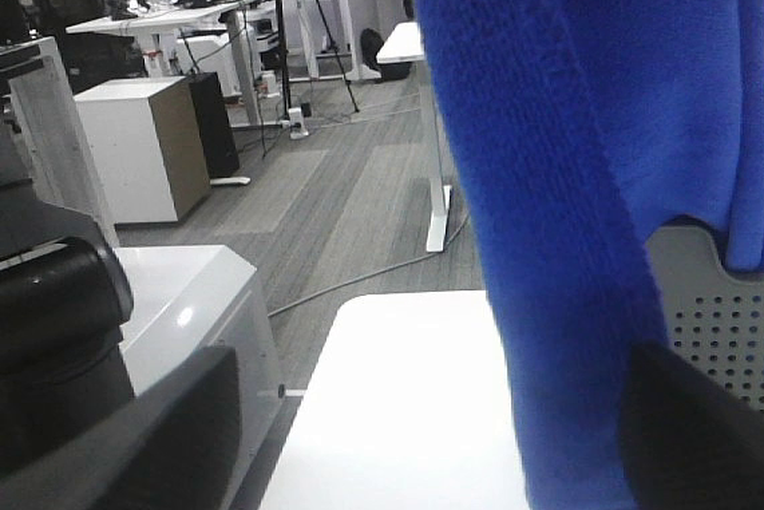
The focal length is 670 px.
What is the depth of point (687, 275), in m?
0.35
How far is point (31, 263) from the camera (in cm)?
38.1
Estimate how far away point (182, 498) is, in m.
0.10
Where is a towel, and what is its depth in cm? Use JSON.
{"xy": [577, 216], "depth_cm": 11.9}
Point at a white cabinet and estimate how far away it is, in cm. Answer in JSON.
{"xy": [139, 149], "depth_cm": 225.8}
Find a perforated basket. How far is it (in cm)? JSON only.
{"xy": [755, 323], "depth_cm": 35.8}
